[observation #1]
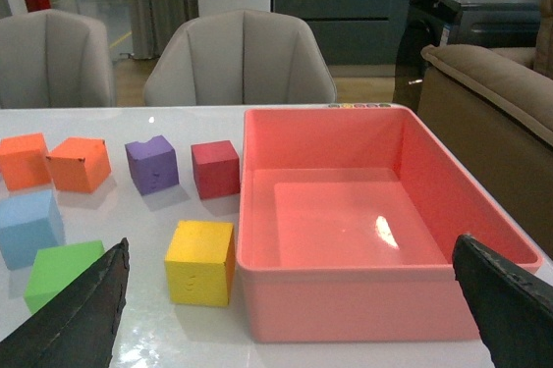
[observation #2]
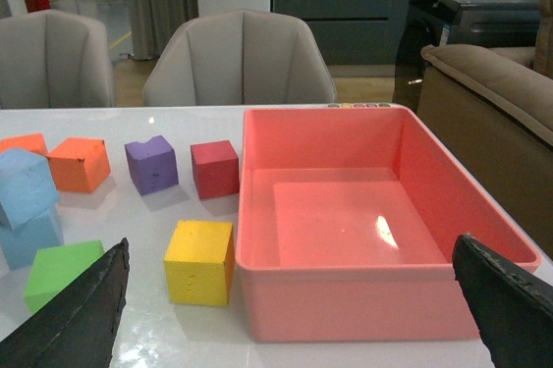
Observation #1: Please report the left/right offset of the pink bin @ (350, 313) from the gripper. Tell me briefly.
About 8.4 centimetres right, I think.
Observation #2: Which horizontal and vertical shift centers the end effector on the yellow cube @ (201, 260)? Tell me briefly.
Move 4.9 centimetres left and 20.0 centimetres down.
